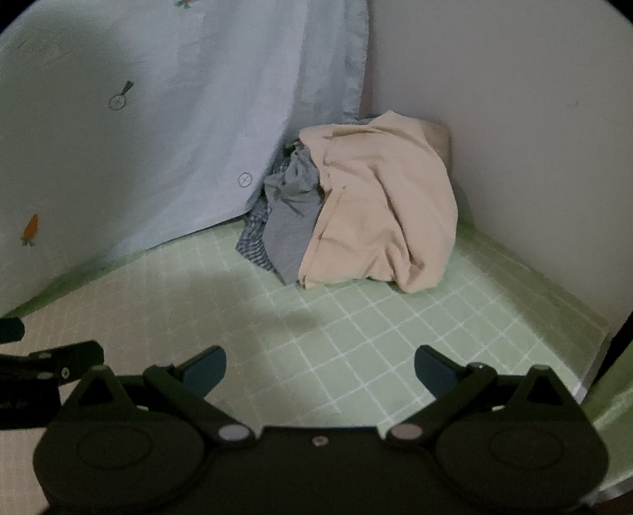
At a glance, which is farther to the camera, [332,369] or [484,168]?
[484,168]

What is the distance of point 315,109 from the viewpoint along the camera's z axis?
0.55 m

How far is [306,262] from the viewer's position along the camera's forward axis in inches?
15.33

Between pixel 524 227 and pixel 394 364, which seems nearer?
pixel 394 364

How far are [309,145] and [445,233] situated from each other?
0.24 m

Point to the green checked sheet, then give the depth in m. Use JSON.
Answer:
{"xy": [356, 325], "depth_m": 0.350}

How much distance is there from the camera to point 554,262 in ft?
1.19

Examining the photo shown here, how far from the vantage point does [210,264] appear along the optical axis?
463 millimetres

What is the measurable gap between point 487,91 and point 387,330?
401mm

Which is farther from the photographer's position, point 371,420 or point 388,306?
point 388,306

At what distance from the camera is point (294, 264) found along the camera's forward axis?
391 millimetres

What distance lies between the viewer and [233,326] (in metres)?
0.36

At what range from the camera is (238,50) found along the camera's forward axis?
1.233 feet

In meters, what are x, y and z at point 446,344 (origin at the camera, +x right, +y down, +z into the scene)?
(0.146, 0.082, 0.317)

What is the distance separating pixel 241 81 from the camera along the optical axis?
0.41 meters

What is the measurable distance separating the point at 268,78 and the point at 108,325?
48.5 cm

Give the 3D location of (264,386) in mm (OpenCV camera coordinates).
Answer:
(-61, 118, 291)

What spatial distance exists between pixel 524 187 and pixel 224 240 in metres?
0.52

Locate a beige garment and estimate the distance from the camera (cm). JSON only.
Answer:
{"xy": [383, 206], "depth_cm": 38.2}

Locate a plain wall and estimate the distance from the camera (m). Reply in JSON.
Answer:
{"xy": [514, 119], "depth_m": 0.329}
